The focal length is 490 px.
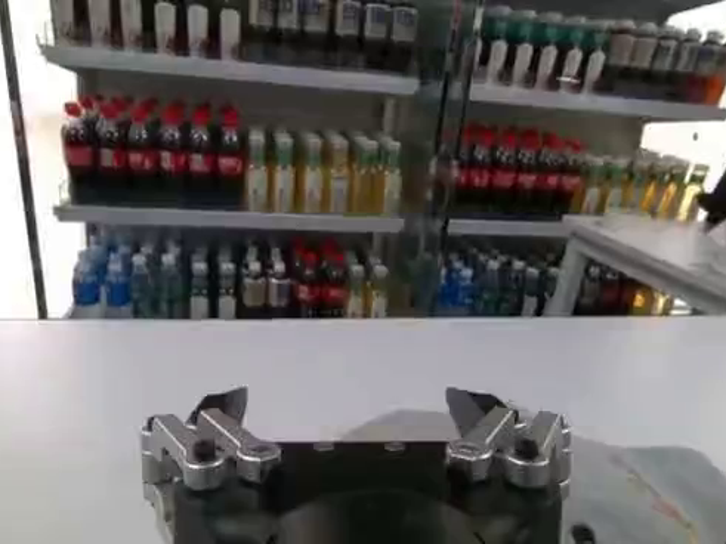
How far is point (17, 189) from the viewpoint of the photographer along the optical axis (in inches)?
64.77

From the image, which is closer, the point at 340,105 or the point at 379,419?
the point at 379,419

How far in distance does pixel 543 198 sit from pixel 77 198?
4.165 ft

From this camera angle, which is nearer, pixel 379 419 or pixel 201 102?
pixel 379 419

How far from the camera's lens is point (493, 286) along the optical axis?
58.48 inches

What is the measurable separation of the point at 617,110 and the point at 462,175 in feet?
1.613

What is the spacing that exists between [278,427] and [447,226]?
98.0 cm

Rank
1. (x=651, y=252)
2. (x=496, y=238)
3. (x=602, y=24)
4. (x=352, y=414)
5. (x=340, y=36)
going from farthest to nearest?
(x=496, y=238)
(x=602, y=24)
(x=340, y=36)
(x=651, y=252)
(x=352, y=414)

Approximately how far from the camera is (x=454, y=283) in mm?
1461

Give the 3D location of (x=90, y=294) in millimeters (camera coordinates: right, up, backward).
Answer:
(-706, -59, -1206)

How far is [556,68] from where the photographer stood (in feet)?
4.557

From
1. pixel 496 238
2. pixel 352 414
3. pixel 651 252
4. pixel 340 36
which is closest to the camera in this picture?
pixel 352 414

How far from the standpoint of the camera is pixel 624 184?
4.963 ft

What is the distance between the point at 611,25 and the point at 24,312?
2200 millimetres

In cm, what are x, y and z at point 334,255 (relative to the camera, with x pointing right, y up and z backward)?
(-8.1, 4.8, -137.5)

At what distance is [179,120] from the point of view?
117.3 cm

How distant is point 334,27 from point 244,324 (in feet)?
3.125

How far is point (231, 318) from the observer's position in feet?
4.296

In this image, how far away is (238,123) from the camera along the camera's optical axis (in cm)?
123.9

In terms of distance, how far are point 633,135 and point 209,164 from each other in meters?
1.529

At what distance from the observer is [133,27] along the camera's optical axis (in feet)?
3.527

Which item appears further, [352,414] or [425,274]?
[425,274]

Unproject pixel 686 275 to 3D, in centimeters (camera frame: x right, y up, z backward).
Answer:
(60.5, -0.7, -96.5)
